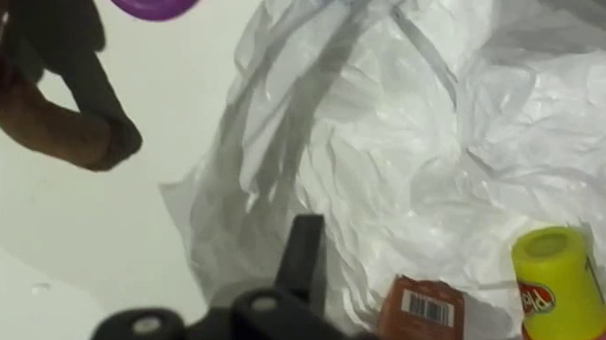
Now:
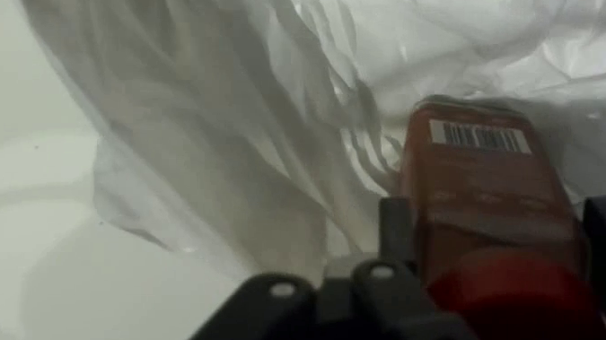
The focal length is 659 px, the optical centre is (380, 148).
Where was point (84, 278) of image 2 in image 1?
hidden
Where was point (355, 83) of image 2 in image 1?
[350, 268]
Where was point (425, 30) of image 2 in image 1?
[394, 248]
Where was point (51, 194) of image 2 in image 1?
[139, 286]
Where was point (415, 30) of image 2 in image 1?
[389, 247]
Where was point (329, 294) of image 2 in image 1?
on the gripper
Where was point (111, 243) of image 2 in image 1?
hidden
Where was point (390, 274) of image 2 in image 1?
on the gripper
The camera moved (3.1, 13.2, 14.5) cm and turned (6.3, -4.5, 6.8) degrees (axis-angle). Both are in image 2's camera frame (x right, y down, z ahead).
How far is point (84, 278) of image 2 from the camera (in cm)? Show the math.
In image 1: hidden, so can't triangulate
Depth: about 29.5 cm
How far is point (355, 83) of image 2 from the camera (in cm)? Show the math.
In image 1: (350, 268)
Lens distortion: small
Corrected for the turn = (350, 268) rotated by (-6.3, 4.5, -6.8) degrees = (421, 344)
Disparity in y = 344 - 83 = 261 px
Pixels from centre = 344 - 148 = 196 px
Depth = (focal length * move down - pixels from centre * move ahead) / disparity = (659 * 13.2 - 196 * 14.5) / 261 = (8698.8 - 2842) / 261 = 5856.8 / 261 = 22.4 cm
